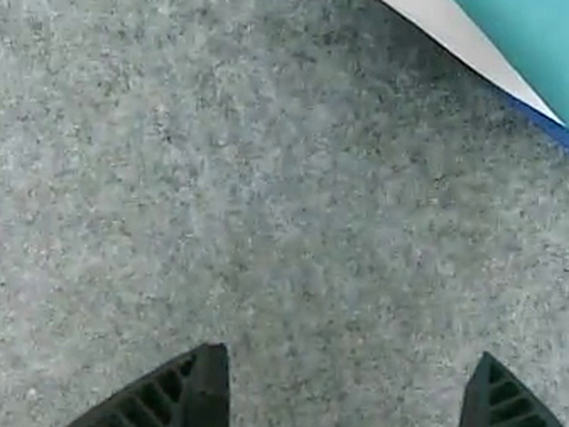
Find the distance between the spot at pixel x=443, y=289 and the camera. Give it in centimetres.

Approx. 23.7 cm

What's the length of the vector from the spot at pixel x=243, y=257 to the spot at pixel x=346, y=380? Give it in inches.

Approx. 2.0 in

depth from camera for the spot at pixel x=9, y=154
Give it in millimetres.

Approx. 225 mm

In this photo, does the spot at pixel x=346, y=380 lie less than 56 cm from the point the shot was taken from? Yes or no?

Yes

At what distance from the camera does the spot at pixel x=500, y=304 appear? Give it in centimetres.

Approx. 23.9 cm

